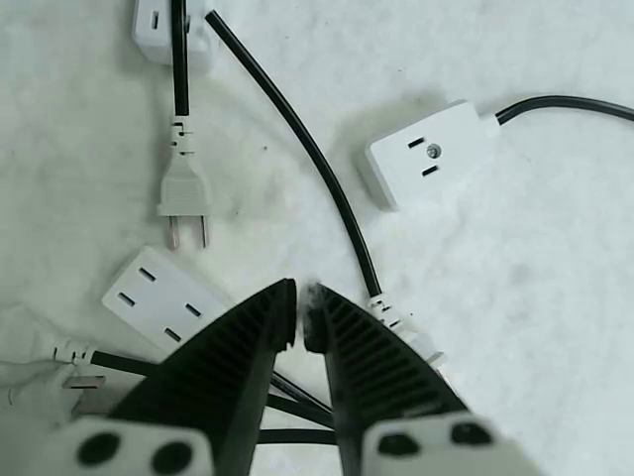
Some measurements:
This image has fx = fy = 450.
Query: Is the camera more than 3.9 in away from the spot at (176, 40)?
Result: yes
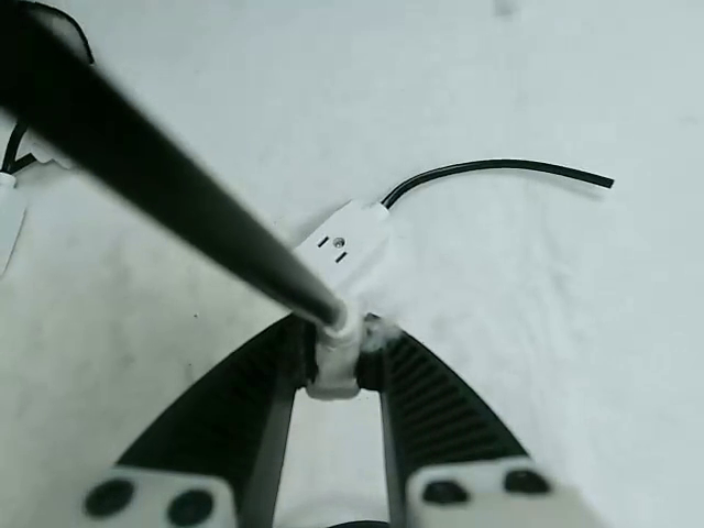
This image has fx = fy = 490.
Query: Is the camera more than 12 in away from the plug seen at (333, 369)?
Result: no
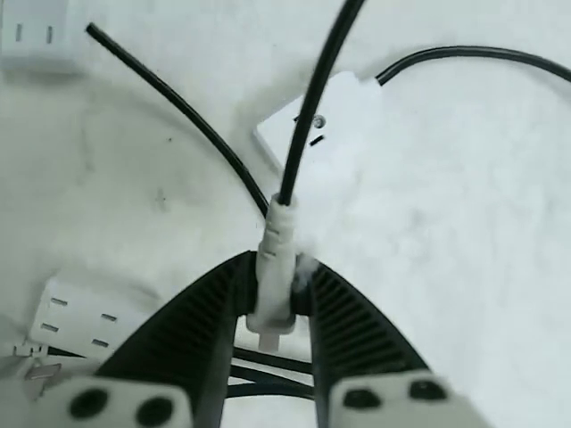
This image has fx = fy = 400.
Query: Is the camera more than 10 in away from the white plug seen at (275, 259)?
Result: no
